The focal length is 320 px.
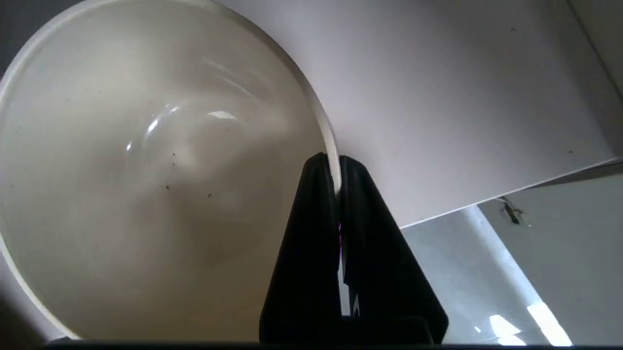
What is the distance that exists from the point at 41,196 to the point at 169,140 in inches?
2.39

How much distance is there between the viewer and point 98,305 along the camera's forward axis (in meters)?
0.137

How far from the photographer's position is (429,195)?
18.3cm

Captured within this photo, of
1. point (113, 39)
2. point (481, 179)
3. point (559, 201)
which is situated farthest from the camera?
point (559, 201)

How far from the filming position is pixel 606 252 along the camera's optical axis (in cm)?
25.4

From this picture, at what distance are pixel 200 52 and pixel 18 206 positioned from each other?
9.8cm

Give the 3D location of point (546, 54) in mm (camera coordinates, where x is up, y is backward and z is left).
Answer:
(65, -174, -131)

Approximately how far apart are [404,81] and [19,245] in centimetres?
20.3

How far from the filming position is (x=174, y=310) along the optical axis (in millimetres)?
149

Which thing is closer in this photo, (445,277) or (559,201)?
(559,201)

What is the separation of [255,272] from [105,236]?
7.4cm

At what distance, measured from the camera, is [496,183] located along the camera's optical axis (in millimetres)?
178

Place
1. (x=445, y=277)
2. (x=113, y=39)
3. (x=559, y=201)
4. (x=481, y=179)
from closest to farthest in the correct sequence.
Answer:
(x=113, y=39)
(x=481, y=179)
(x=559, y=201)
(x=445, y=277)

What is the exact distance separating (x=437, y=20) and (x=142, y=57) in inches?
6.40

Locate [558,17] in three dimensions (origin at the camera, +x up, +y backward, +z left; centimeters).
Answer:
(8.6, -17.4, -13.8)

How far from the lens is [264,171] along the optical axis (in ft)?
0.559

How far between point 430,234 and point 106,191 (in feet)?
1.777

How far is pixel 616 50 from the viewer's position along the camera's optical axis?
16.1cm

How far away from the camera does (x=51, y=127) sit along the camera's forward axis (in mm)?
139

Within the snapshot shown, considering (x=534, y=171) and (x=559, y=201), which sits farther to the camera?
(x=559, y=201)

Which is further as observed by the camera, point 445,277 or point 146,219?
point 445,277

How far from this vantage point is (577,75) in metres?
0.171

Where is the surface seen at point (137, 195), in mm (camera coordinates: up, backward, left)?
(-12, -168, 90)
